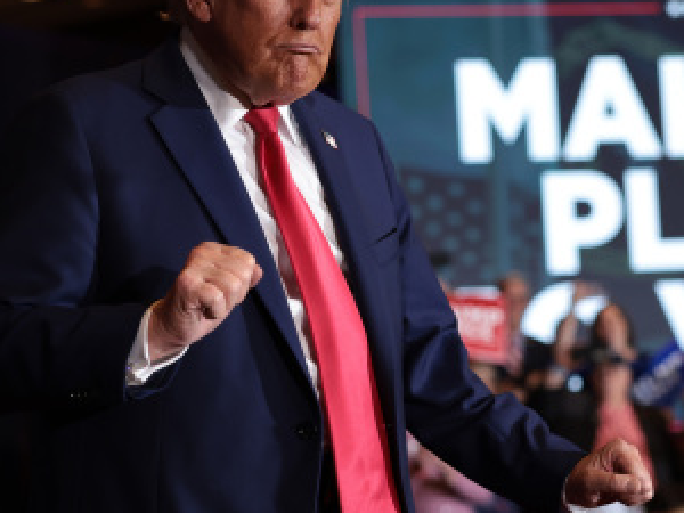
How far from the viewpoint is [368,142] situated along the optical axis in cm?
232

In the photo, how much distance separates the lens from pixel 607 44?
11483 mm

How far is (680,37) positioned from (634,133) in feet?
2.19

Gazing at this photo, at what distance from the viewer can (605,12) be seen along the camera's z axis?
37.8ft

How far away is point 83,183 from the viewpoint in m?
2.01

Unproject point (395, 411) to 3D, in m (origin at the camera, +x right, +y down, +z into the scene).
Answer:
(0.06, 0.16, 2.10)

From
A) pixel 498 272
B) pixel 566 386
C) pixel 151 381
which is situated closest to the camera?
pixel 151 381

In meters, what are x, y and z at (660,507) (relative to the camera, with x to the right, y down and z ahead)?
(1.16, 0.92, 7.38)

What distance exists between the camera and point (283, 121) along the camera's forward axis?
2226mm

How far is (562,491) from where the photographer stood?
6.80 ft

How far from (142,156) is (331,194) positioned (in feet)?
0.73

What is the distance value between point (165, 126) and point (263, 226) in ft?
0.47

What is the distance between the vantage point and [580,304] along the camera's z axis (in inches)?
448

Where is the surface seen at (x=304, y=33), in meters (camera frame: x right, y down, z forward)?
(-0.04, -0.23, 2.07)

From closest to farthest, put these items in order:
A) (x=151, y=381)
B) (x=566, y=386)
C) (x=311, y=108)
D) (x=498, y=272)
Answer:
(x=151, y=381) < (x=311, y=108) < (x=566, y=386) < (x=498, y=272)

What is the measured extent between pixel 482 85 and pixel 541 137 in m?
0.44

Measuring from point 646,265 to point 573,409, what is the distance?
12.7 ft

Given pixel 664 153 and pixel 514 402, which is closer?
pixel 514 402

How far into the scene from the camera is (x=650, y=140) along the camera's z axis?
447 inches

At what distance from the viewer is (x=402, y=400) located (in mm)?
2147

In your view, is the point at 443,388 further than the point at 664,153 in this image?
No

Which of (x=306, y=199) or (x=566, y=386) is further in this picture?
(x=566, y=386)

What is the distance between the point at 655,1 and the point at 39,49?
137 inches
